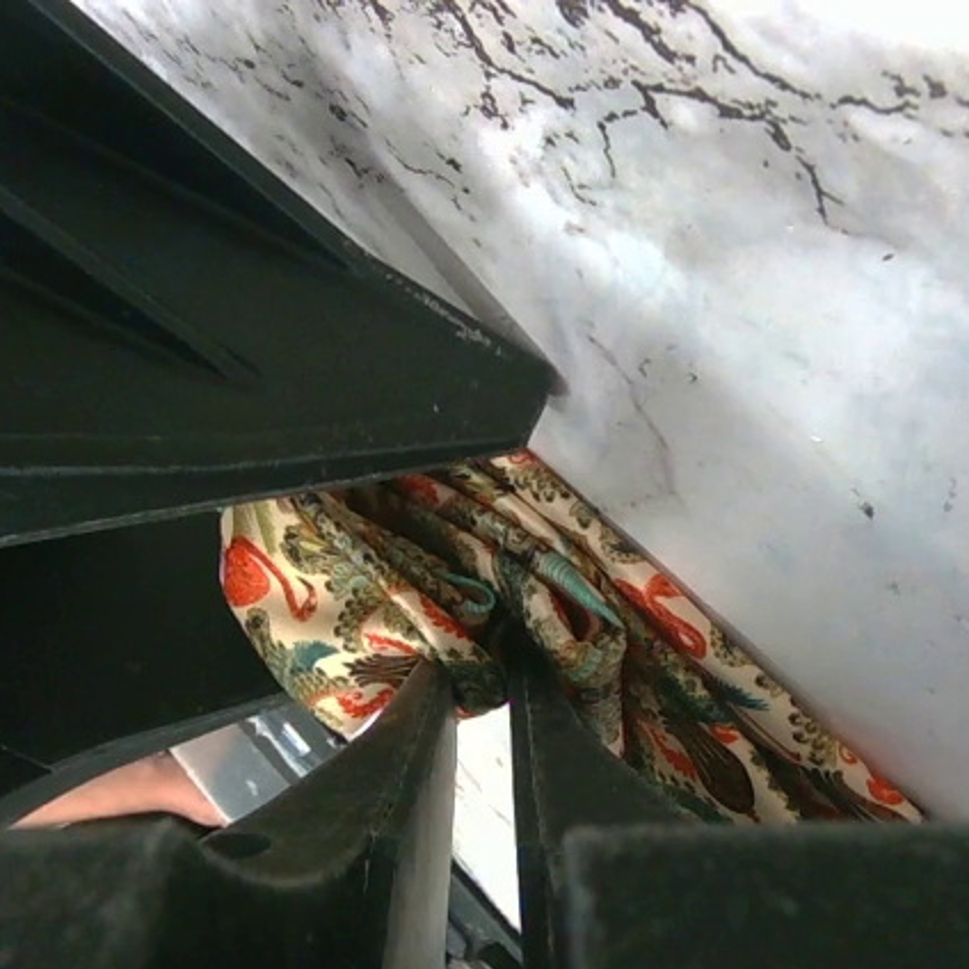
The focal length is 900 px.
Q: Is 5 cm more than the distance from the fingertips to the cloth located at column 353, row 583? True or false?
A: true
